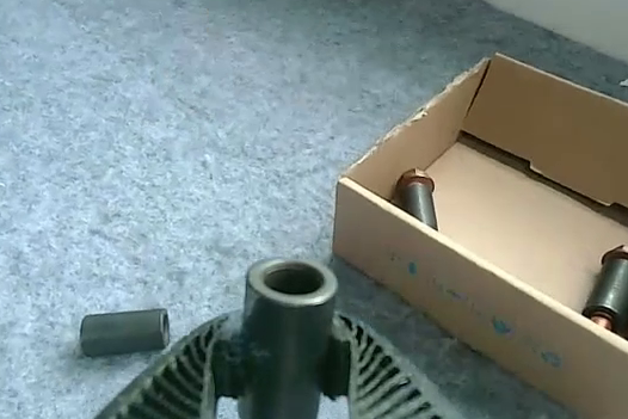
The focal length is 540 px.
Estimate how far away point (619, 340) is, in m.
0.191
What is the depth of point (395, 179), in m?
0.298
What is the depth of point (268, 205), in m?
0.303
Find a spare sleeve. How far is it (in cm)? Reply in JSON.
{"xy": [122, 331], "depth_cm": 22.9}
